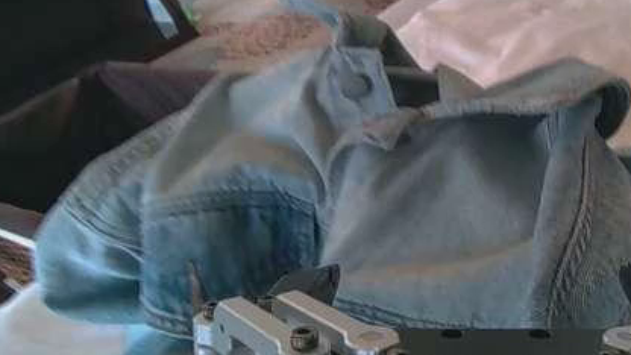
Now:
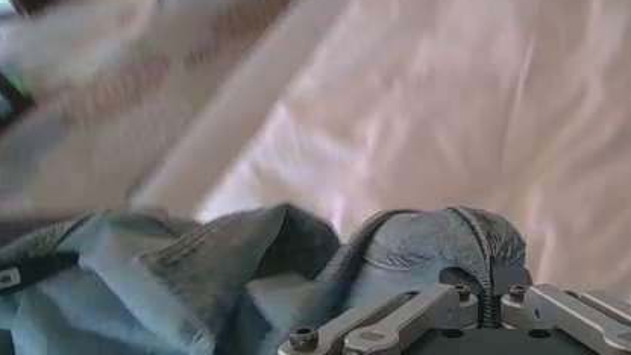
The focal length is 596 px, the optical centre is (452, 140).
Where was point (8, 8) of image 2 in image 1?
out of view
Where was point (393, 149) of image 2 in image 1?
[530, 61]
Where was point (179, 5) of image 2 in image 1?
out of view
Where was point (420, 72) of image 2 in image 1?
[577, 3]
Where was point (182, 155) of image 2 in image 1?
hidden
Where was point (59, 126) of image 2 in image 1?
[210, 56]
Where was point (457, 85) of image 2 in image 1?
[618, 15]
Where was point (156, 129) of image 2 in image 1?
hidden
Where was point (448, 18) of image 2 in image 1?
out of view
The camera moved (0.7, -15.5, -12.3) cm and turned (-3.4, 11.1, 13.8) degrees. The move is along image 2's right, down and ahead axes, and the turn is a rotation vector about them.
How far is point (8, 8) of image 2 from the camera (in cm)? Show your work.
Match in image 1: out of view, so can't triangulate
Depth by eye ≈ 415.5 cm
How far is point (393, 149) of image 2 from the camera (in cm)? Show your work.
Match in image 1: (530, 61)
Lens distortion: small
Corrected for the turn = (530, 61) rotated by (3.4, -11.1, -13.8) degrees = (390, 23)
Disparity in y = 23 - 149 = -126 px
Pixels from centre = 23 - 140 = -117 px
Depth = (focal length * move down - pixels from centre * move ahead) / disparity = (596 * (-15.5) - (-117) * (-12.3)) / (-126) = (-9238 - 1439.1) / (-126) = -10677.1 / (-126) = 84.7 cm
